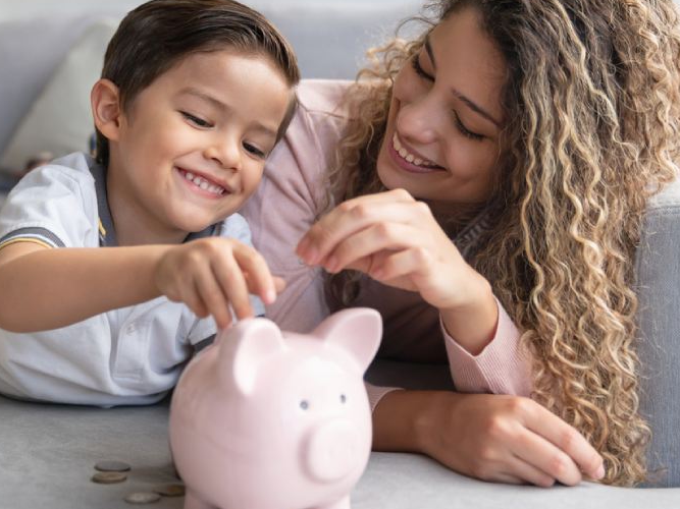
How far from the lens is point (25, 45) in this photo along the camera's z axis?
2541 millimetres

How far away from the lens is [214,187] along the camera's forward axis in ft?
3.85

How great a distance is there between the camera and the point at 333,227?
2.70 ft

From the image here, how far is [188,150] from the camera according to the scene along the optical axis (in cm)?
113

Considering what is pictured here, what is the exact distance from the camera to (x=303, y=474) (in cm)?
75

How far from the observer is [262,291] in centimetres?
76

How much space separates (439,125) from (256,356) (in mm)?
484

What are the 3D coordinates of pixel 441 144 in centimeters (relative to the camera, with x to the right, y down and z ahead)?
(12, -13, 116)

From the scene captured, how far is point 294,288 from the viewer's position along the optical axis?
1.25 metres

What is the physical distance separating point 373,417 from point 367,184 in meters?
0.37

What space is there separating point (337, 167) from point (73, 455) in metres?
0.55

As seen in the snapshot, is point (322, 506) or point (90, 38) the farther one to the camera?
point (90, 38)

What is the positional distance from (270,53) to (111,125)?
0.75 feet

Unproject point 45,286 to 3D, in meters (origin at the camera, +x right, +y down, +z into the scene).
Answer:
(-0.26, 0.03, 0.88)

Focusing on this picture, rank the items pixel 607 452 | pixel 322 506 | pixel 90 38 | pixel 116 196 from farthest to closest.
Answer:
1. pixel 90 38
2. pixel 116 196
3. pixel 607 452
4. pixel 322 506

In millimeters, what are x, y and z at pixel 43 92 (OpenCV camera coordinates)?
(-728, -399, 2412)

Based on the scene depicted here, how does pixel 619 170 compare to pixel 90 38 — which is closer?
pixel 619 170

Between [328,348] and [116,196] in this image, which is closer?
[328,348]

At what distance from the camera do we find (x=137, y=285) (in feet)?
2.71

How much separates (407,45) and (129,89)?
42 centimetres

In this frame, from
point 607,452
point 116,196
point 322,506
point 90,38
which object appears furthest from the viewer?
point 90,38

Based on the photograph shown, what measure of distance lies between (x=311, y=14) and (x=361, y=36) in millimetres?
156

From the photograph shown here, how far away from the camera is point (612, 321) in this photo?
1034 mm
